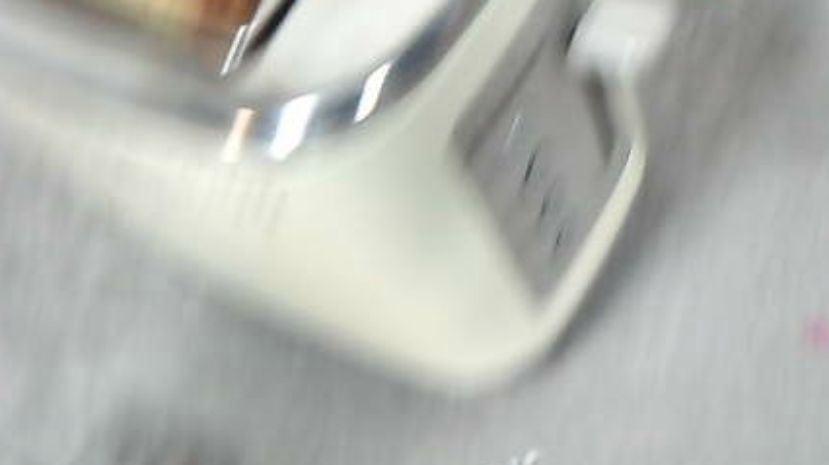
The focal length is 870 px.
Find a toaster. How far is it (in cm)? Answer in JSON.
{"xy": [399, 164], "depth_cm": 23.7}
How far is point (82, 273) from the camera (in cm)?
46.9
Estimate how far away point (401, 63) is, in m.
0.23
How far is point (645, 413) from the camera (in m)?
0.35
